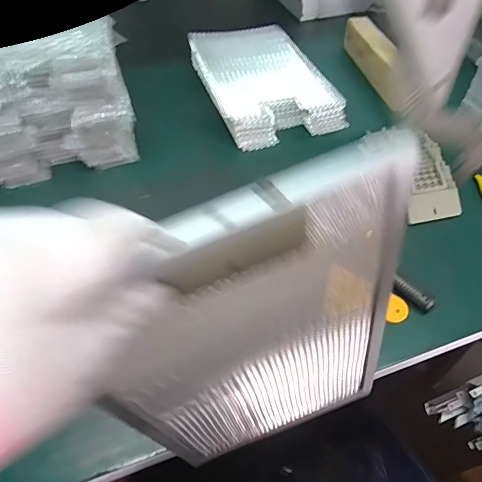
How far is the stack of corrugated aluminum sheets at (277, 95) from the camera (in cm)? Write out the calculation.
Edge pixels: (188, 34), (347, 127)
Physical size ≈ 37.0 cm
Apparent size = √((347 − 188)² + (127 − 34)²) = 184 px
Focal length ≈ 400 px
Depth = focal length × physical size ÷ apparent size = 400 × 37.0 ÷ 184 = 80.4 cm
